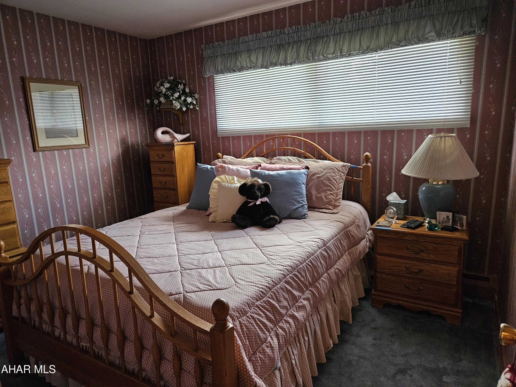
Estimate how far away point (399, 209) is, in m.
2.665
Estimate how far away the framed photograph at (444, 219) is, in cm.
239.4
